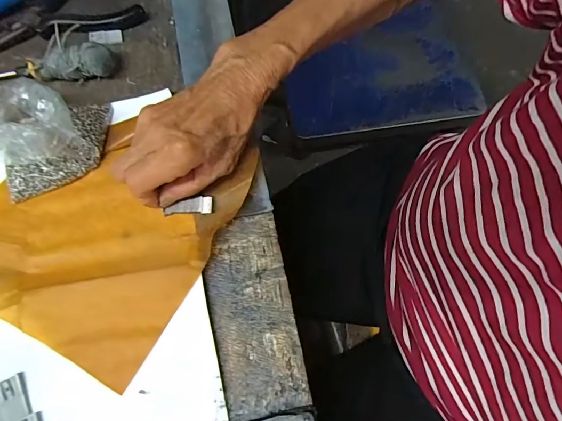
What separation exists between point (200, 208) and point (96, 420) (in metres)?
0.156

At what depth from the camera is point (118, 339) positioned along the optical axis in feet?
0.844

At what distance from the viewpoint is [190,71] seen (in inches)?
13.51

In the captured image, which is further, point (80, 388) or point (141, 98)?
point (141, 98)

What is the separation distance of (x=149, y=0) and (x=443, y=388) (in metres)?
0.437

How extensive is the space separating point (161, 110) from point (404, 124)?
823mm

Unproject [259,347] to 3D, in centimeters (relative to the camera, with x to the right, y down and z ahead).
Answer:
(-1.5, 9.6, 26.6)

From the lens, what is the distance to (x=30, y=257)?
28.2cm

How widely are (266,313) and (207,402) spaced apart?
0.069 metres

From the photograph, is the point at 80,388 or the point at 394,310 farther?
the point at 394,310

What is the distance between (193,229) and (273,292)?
0.078m

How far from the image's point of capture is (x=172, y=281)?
270mm

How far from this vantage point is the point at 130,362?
25.4 centimetres

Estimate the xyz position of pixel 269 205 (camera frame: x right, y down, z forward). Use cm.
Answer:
(-0.9, -0.4, 29.7)

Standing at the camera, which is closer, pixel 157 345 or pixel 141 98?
pixel 157 345

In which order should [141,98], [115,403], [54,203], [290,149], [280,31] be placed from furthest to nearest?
[290,149] → [141,98] → [54,203] → [280,31] → [115,403]

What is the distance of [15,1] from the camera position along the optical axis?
0.354 meters

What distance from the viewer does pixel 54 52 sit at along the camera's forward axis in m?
0.321

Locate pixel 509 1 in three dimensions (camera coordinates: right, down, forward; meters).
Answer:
(0.141, -0.129, 0.235)

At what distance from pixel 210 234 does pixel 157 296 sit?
0.187 feet

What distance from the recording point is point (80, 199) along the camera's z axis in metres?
0.302

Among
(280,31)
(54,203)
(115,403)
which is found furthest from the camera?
(54,203)

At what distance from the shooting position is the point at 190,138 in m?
0.238
